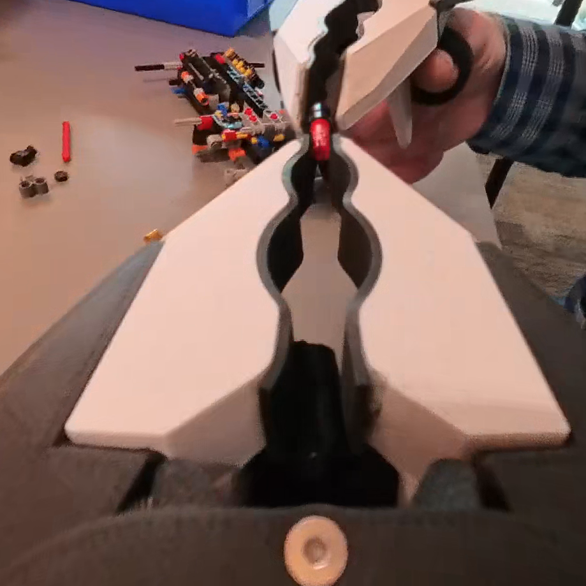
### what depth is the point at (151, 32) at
499 mm.

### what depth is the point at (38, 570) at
55 mm.

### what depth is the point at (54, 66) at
426 mm.

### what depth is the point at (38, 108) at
378 mm.

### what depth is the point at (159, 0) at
503 mm.

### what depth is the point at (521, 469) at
64 mm.

